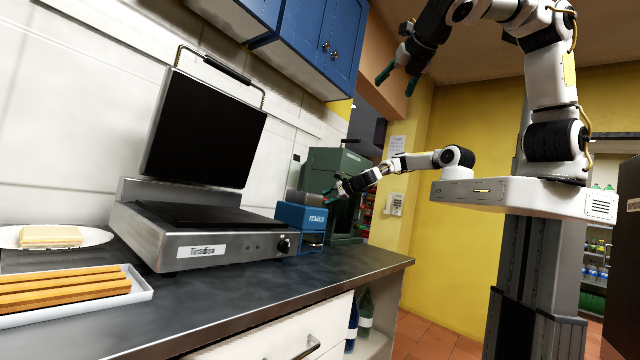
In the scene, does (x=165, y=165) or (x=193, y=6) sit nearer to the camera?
(x=165, y=165)

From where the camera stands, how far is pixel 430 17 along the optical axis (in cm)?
45.7

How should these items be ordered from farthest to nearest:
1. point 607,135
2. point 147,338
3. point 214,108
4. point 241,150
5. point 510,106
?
point 510,106 > point 607,135 > point 241,150 > point 214,108 > point 147,338

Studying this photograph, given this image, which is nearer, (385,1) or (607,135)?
(385,1)

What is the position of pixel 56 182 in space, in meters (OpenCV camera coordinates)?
(-0.751, 0.007, 0.680)

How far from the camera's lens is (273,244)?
0.649 m

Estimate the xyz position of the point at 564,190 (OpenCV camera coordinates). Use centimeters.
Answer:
(58.3, 2.5, 56.9)

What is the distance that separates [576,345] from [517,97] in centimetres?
255.5

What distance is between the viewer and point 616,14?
1.634m

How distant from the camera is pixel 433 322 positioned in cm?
255.6

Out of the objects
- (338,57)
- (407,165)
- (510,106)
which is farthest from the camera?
(510,106)

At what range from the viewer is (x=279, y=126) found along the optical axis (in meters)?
1.291

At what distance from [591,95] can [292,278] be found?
10.067 ft

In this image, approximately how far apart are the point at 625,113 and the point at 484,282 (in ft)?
6.059

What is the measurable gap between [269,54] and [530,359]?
4.803 ft

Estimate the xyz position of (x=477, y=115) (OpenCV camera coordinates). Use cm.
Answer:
(173.6, -71.1, 262.8)

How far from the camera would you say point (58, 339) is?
0.275 metres

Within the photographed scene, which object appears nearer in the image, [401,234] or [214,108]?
[214,108]

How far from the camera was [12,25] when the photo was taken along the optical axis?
23.43 inches

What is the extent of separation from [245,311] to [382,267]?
0.593 m

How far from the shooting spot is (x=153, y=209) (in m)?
0.569

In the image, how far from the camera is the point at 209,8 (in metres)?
0.878

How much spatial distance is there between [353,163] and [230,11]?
79.8 centimetres
